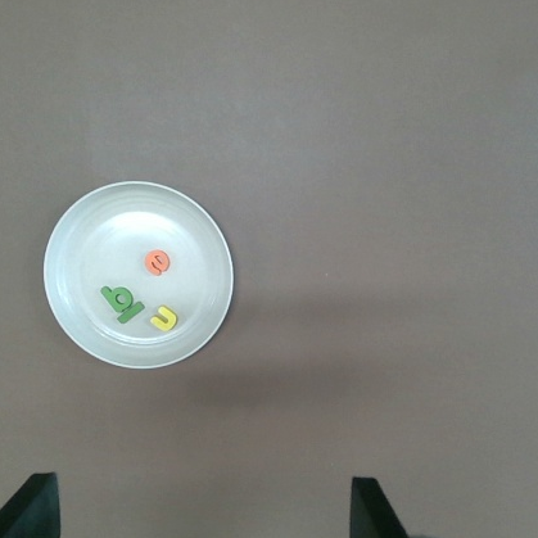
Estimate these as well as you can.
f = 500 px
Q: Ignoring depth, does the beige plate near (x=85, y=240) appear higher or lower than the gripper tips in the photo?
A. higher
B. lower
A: A. higher
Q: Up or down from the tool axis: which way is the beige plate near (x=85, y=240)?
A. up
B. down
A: A. up
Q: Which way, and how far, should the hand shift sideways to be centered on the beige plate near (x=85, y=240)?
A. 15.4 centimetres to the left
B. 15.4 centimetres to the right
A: A. 15.4 centimetres to the left
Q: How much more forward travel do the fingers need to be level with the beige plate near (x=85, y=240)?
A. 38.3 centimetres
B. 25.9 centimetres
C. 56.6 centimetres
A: A. 38.3 centimetres
